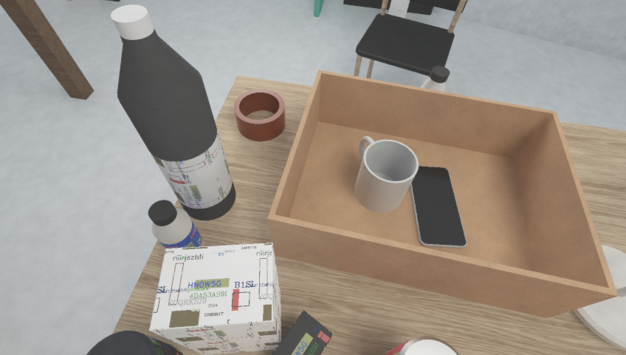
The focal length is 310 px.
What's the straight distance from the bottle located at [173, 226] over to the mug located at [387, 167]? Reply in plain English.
Roughly 0.352 metres in a straight line.
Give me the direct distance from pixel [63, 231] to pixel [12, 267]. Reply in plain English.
roughly 0.219 metres
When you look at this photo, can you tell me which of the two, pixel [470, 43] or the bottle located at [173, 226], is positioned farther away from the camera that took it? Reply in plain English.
The farther one is pixel [470, 43].
